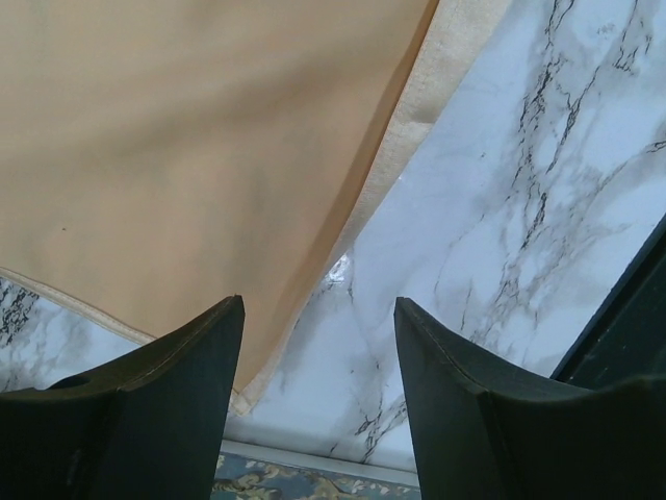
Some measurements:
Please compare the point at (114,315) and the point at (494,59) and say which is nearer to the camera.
the point at (494,59)
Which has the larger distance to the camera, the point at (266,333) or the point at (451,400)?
the point at (266,333)
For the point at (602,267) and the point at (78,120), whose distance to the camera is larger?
the point at (602,267)
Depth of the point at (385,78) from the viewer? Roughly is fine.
17 centimetres
